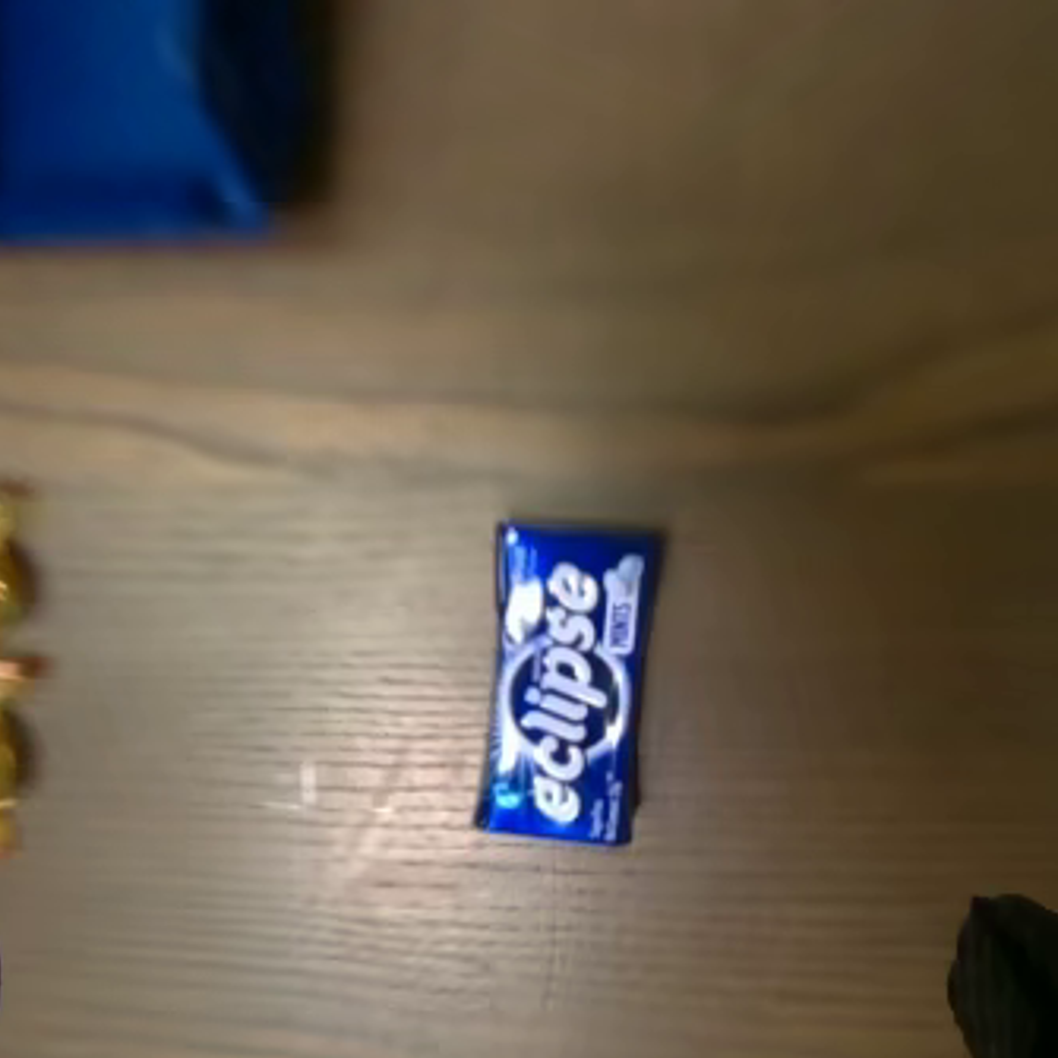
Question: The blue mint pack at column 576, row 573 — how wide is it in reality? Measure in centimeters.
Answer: 3.3

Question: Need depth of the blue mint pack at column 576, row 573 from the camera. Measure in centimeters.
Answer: 24.8

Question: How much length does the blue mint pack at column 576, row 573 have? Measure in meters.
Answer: 0.075

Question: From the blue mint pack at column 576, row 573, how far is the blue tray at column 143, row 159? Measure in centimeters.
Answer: 15.7

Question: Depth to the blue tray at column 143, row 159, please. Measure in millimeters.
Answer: 270

